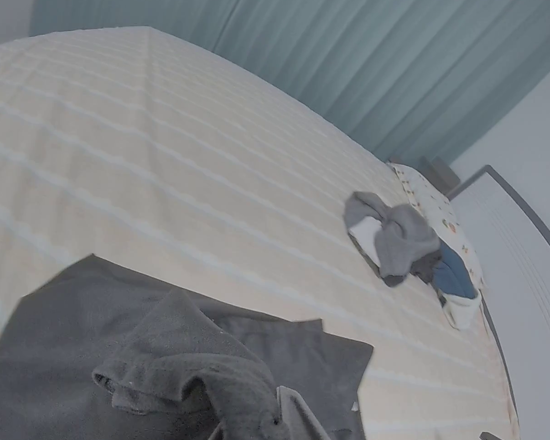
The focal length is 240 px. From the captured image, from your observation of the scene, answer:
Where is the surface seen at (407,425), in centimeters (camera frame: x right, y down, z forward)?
(20.8, 29.5, 24.1)

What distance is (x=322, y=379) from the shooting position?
8.77 inches

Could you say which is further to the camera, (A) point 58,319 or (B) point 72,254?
(B) point 72,254

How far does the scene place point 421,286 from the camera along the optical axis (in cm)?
55.3

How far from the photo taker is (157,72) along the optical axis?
0.563m

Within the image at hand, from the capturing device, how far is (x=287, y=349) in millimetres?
232

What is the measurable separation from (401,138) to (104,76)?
164.8 cm

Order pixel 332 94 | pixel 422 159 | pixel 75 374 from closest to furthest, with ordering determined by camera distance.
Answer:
pixel 75 374
pixel 332 94
pixel 422 159

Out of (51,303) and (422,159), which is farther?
(422,159)

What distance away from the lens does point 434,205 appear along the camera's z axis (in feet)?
3.066

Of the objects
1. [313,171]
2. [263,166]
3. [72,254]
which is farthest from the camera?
[313,171]

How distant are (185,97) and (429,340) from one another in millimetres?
777

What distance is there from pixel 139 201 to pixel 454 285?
73.1 cm

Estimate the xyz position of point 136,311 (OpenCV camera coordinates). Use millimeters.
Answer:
(-111, 69, 160)

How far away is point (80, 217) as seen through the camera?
0.212m

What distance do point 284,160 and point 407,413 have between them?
550 mm

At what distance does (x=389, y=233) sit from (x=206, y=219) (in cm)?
34.1

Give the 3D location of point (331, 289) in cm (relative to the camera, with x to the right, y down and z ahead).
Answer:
(8.7, 10.3, 34.4)

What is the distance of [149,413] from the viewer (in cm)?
10.9

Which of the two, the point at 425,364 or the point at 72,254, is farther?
the point at 425,364

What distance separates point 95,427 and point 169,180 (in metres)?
0.295

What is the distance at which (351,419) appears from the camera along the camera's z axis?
8.06 inches

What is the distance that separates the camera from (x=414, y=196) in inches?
40.95
